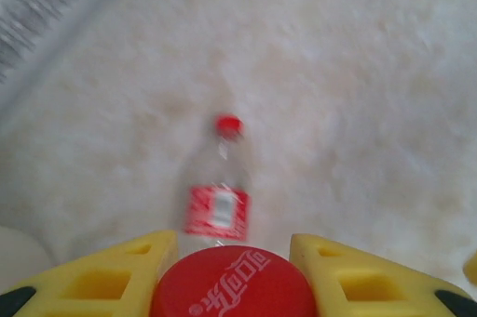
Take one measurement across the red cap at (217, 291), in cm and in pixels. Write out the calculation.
True size: about 3.0 cm
Endpoints: (156, 291), (311, 291)
Size in the image = 311 - 156 = 155 px
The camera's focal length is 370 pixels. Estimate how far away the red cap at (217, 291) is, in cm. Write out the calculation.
Distance = focal length * true size / size in the image = 370 * 3.0 / 155 = 7.2 cm
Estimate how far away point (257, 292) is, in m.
0.07
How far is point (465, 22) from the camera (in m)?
0.42
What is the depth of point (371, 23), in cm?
44.9
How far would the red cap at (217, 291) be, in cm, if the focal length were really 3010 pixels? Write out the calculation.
Distance = focal length * true size / size in the image = 3010 * 3.0 / 155 = 58.3 cm
